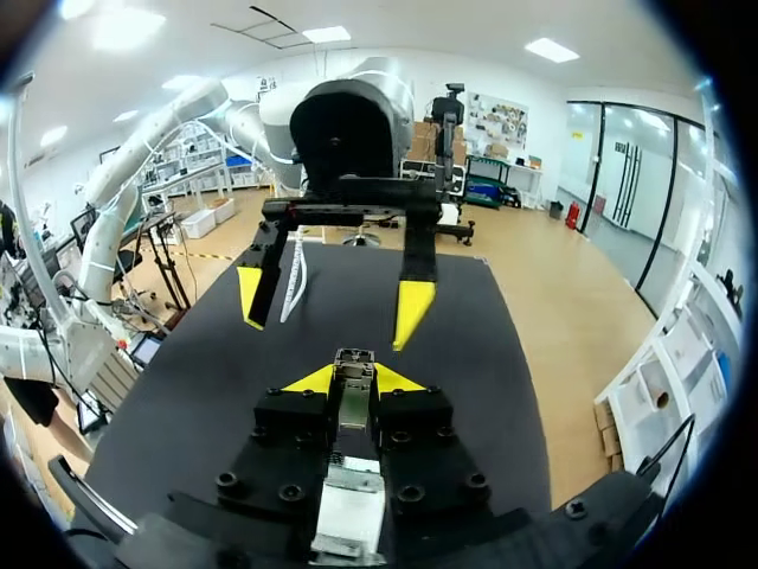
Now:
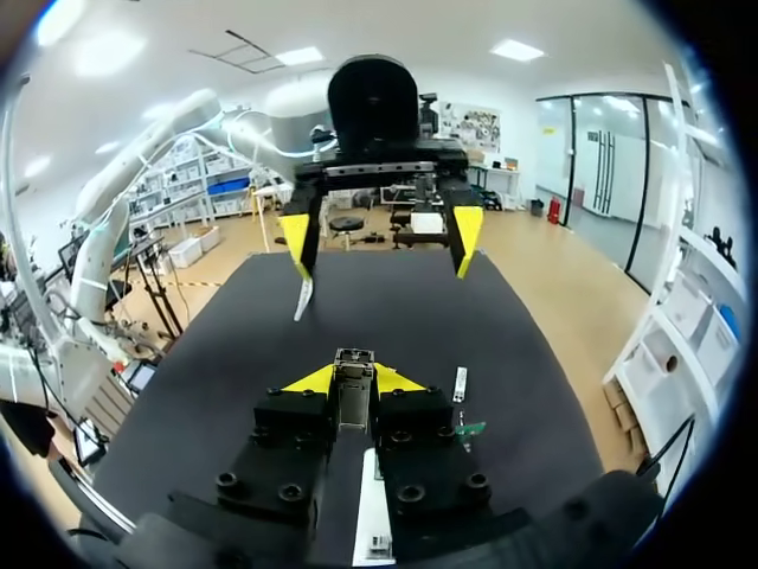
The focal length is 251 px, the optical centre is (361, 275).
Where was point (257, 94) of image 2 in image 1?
[282, 69]
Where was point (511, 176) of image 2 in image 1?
[533, 174]
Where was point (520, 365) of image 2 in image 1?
[494, 393]
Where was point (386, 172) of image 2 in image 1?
[352, 214]
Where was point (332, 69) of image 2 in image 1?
[359, 49]
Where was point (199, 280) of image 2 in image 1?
[210, 252]
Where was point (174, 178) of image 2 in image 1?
[192, 149]
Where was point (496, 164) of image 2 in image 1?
[520, 160]
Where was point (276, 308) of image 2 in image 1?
hidden
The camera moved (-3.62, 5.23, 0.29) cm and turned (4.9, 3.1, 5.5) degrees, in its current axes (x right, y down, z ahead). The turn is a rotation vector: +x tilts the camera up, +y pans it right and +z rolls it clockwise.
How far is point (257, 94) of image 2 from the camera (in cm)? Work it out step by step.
Same point in image 1: (282, 69)
Lens distortion: too large to triangulate
Depth by eye ≈ 324.7 cm
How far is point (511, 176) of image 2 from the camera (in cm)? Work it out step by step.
Same point in image 1: (533, 174)
Lens distortion: too large to triangulate
Depth by eye ≈ 370.1 cm
